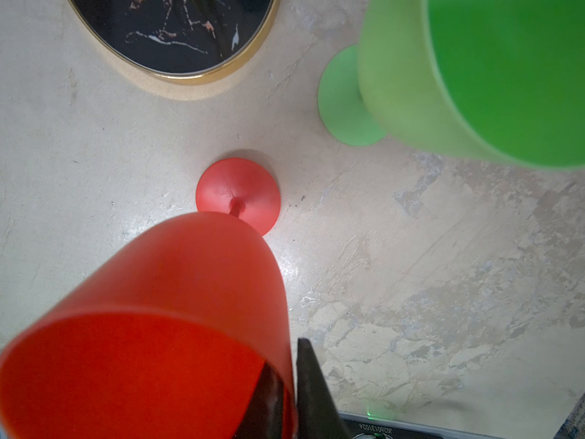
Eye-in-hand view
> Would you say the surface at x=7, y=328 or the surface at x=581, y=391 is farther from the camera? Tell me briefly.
My answer is the surface at x=581, y=391.
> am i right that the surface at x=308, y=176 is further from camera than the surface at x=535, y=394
No
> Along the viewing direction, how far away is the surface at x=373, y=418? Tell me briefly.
Close to 30.2 centimetres.
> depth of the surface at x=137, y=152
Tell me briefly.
Maybe 21.2 centimetres.
